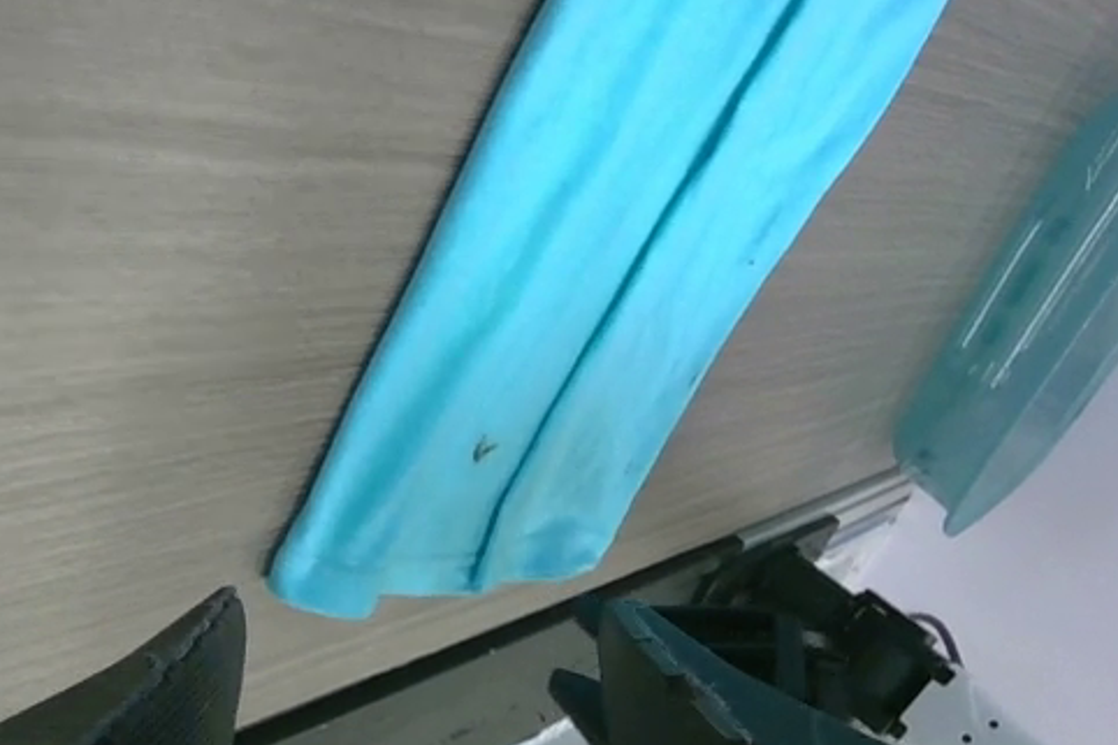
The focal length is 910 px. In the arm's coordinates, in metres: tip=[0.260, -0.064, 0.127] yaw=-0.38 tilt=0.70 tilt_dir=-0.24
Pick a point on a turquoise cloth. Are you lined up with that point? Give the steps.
Turquoise cloth: pixel (701, 75)
Where the gripper would land, going straight down: (106, 293)
Gap right in the image ~ 0.208 m
Gap up in the image ~ 0.005 m
Image right, in the arm's axes = (cos(yaw), sin(yaw)) = (cos(-0.38), sin(-0.38)) = (0.929, -0.371)
Image up, in the arm's axes = (-sin(yaw), cos(yaw)) = (0.371, 0.929)
Move = gap right * image right + gap up * image up = 0.208 * (0.929, -0.371) + 0.005 * (0.371, 0.929) = (0.195, -0.073) m
Target = tip + move = (0.260, -0.064) + (0.195, -0.073) = (0.455, -0.137) m
Distance to move = sqrt(0.195**2 + (-0.073)**2) = 0.208 m
Lined up (within 0.02 m)? 0.208 >= 0.02, so no
